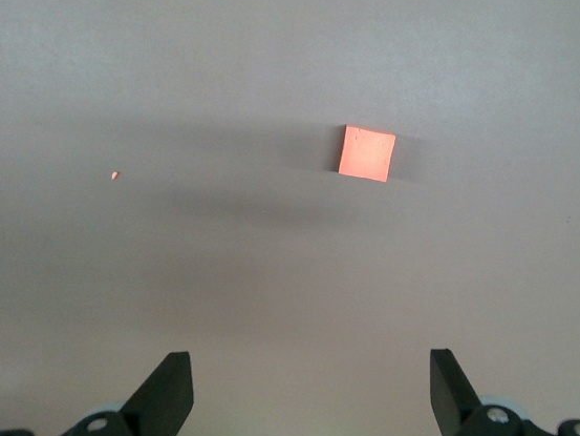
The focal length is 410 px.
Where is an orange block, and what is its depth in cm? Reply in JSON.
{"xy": [367, 148], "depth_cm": 50.6}
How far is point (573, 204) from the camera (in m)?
0.572
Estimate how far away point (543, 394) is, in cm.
65.4
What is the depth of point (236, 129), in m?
0.564
